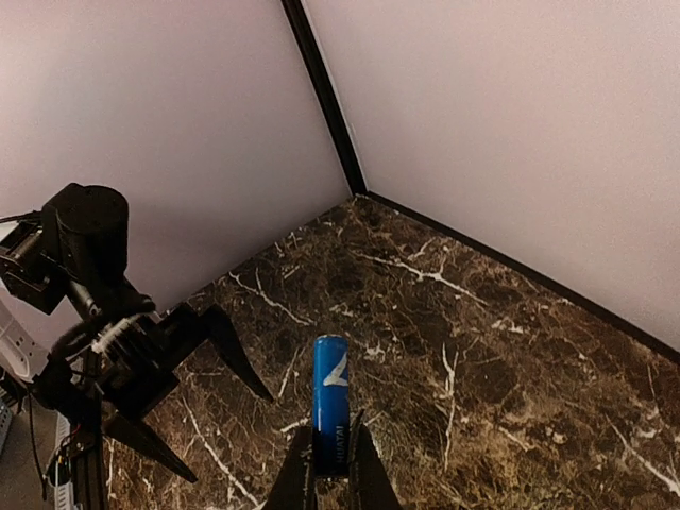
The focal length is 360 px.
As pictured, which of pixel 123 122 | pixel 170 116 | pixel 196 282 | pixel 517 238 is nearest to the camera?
pixel 517 238

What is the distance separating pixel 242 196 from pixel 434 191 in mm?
401

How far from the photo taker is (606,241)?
361mm

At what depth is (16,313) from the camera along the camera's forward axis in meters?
0.606

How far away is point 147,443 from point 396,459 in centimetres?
26.0

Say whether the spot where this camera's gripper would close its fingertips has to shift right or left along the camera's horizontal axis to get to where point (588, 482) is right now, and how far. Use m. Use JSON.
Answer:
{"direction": "right", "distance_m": 0.253}

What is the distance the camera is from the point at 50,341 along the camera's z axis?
0.671 metres

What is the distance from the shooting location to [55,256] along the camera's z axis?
24.2 centimetres

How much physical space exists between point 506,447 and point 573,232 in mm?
283

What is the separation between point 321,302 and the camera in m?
0.592

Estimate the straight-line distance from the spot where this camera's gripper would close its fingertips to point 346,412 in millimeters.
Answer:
10

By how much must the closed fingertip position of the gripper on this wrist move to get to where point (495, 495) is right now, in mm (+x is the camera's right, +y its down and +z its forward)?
(163, 184, 185)

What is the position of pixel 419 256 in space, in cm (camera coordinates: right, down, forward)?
(15.0, 0.1, 60.2)

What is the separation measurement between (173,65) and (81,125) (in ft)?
0.698

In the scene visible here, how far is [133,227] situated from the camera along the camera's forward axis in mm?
672

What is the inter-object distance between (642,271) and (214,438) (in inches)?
23.33

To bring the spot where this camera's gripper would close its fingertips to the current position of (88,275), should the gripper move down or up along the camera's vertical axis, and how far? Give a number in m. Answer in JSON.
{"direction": "up", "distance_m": 0.037}

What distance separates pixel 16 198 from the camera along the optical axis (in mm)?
524

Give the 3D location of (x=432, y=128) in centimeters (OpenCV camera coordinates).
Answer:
(16.7, -20.7, 54.8)

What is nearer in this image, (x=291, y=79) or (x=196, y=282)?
(x=291, y=79)

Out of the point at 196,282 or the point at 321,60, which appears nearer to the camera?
the point at 321,60

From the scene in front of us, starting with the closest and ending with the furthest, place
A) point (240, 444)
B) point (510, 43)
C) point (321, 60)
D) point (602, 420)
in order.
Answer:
point (602, 420), point (510, 43), point (240, 444), point (321, 60)

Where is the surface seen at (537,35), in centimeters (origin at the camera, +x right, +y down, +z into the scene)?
(22.5, -23.9, 30.1)

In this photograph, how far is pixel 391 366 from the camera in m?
0.452

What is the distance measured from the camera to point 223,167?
2.381 feet

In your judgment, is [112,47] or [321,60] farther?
[321,60]

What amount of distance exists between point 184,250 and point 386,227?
16.84 inches
